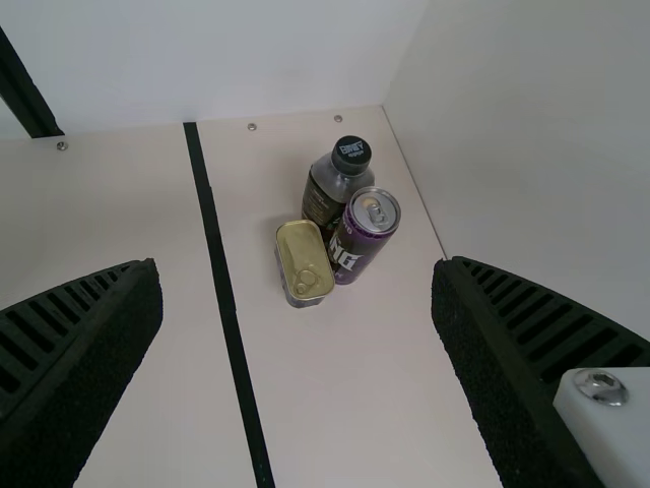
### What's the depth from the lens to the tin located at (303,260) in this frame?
Approximately 47.8 cm.

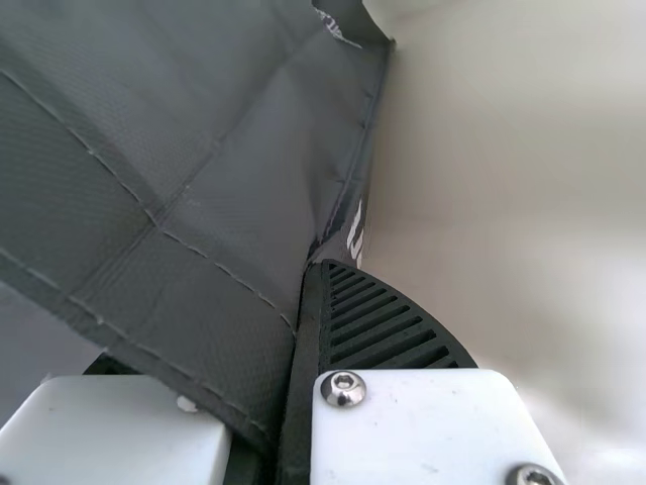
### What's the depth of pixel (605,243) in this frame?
Approximately 21.9 cm.

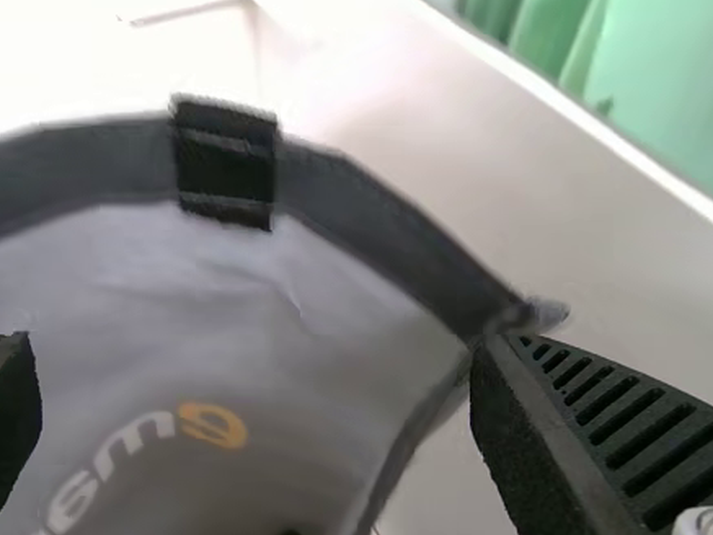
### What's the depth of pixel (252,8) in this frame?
Approximately 36.0 cm.

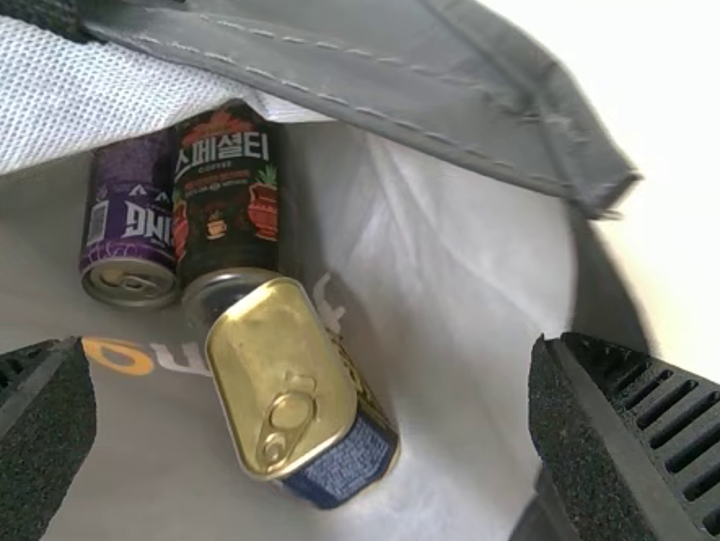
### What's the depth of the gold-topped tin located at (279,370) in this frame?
Approximately 28.8 cm.

